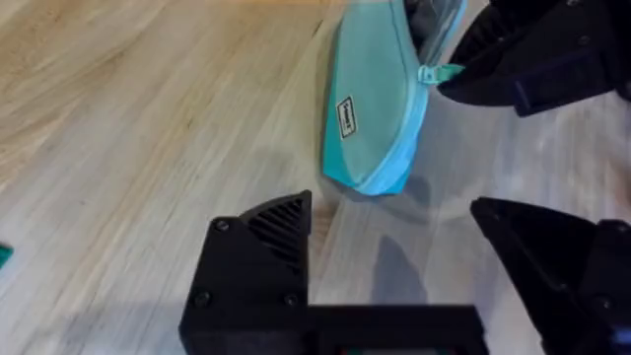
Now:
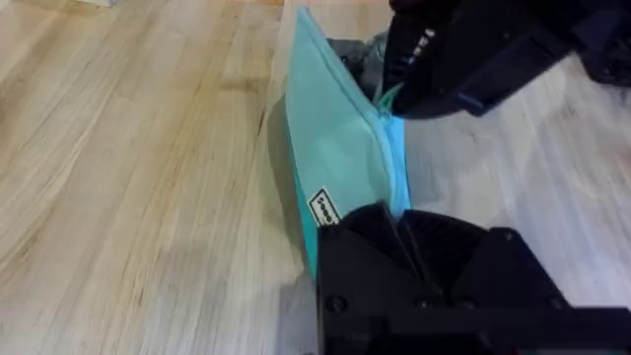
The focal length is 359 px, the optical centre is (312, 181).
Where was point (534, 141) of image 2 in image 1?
[541, 124]
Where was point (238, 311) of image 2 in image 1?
[258, 157]
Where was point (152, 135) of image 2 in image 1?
[227, 9]
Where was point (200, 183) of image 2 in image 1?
[255, 58]
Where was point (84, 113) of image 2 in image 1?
out of view
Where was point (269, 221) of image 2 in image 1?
[301, 105]
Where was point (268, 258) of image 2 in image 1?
[292, 130]
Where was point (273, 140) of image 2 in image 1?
[323, 46]
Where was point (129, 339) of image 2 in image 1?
[174, 146]
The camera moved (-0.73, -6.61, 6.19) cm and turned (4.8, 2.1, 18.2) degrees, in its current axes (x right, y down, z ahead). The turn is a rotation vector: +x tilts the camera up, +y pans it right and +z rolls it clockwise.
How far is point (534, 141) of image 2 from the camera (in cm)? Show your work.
Same point in image 1: (541, 124)
Lens distortion: small
Corrected for the turn = (541, 124) rotated by (-4.8, -2.1, -18.2) degrees = (496, 91)
Disparity in y = 91 − 141 = -50 px
Pixels from centre = 91 − 181 = -90 px
Depth = (focal length × move down − pixels from centre × move ahead) ÷ disparity = (359 × (-6.61) − (-90) × 6.19) ÷ (-50) = (-2372.99 − (-557.1)) ÷ (-50) = -1815.89 ÷ (-50) = 36.3 cm
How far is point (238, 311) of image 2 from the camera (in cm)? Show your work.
Same point in image 1: (258, 157)
Lens distortion: small
Corrected for the turn = (258, 157) rotated by (-4.8, -2.1, -18.2) degrees = (245, 207)
Disparity in y = 207 − 311 = -104 px
Pixels from centre = 207 − 181 = 26 px
Depth = (focal length × move down − pixels from centre × move ahead) ÷ disparity = (359 × (-6.61) − 26 × 6.19) ÷ (-104) = (-2372.99 − 160.94) ÷ (-104) = -2533.93 ÷ (-104) = 24.4 cm
